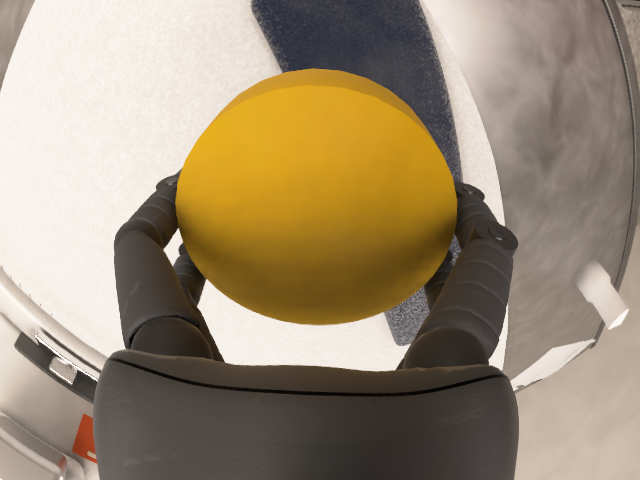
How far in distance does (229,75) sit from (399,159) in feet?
0.606

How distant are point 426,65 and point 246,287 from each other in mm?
189

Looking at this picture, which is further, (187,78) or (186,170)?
(187,78)

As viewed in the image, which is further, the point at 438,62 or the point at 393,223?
the point at 438,62

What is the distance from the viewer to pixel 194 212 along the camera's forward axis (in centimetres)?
8.1

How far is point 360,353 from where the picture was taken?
1.443 feet

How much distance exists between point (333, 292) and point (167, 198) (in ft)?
0.240

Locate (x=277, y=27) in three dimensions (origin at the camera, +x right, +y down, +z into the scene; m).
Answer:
(-0.030, -0.148, 0.136)

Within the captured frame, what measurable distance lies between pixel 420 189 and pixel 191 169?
73 mm

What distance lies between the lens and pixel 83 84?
156mm

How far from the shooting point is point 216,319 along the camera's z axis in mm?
381

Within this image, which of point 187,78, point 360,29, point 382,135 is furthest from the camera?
point 187,78

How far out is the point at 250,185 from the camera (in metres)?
0.070

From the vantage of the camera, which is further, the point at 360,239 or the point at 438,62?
the point at 438,62

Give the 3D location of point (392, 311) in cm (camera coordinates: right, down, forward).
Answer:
(9.4, 9.3, 31.9)

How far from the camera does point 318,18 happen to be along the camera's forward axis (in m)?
0.132

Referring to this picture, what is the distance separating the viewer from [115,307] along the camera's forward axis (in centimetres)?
38.9

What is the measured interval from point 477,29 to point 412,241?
219mm

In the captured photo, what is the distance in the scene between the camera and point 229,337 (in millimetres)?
415

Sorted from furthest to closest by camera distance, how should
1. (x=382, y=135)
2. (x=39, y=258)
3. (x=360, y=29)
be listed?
(x=39, y=258) > (x=360, y=29) > (x=382, y=135)

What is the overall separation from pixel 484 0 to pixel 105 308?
740 millimetres

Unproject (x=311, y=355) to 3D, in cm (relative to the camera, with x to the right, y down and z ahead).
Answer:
(-1.6, 21.3, 44.4)

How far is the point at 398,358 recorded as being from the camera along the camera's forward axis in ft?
1.498
